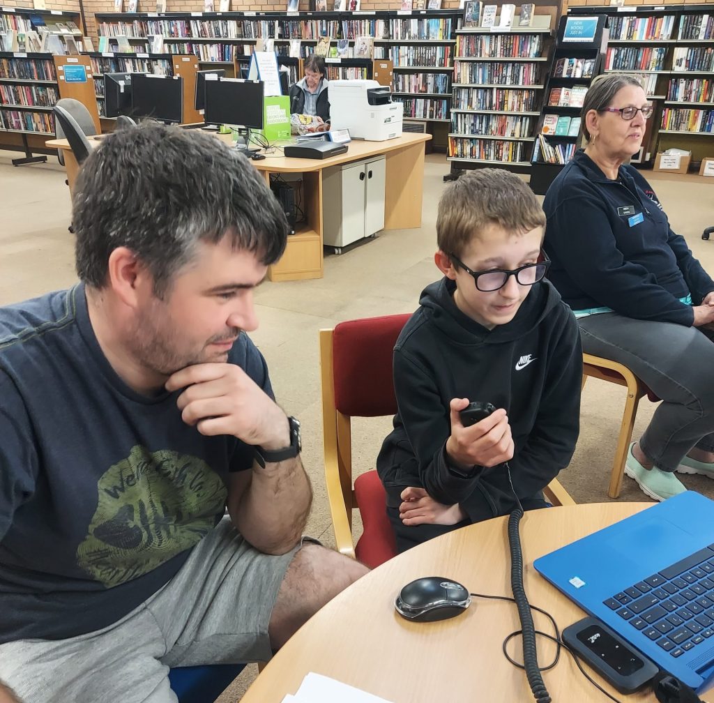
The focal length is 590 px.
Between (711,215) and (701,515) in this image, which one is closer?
(701,515)

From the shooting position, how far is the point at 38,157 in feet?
27.0

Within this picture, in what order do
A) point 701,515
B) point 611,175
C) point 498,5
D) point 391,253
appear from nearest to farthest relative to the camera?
point 701,515 < point 611,175 < point 391,253 < point 498,5

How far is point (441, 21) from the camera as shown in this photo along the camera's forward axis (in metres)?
7.49

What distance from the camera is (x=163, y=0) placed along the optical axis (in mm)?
9234

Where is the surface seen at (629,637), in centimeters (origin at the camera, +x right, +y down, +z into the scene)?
(34, 36, 75)

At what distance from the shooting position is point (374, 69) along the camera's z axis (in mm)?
6750

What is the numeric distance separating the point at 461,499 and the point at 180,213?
75cm

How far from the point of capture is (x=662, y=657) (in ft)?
2.37

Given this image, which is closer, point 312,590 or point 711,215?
point 312,590

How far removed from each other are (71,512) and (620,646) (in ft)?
2.52

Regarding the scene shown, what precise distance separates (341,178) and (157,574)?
12.0ft

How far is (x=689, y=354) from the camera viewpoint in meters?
1.85

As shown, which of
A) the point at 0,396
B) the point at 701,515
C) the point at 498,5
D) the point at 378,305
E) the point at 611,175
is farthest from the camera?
the point at 498,5

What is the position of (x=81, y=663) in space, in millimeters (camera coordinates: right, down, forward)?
(-428, 486, 926)

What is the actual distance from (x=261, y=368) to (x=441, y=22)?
7716 mm

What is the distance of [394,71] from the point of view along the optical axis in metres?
8.13

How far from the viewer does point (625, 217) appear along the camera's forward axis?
2.02 metres

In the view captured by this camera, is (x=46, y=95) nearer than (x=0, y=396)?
No

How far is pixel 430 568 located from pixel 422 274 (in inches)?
138

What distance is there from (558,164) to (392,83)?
105 inches

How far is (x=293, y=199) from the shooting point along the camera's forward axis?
4277 millimetres

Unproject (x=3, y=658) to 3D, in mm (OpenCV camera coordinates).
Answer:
(-517, 450, 871)
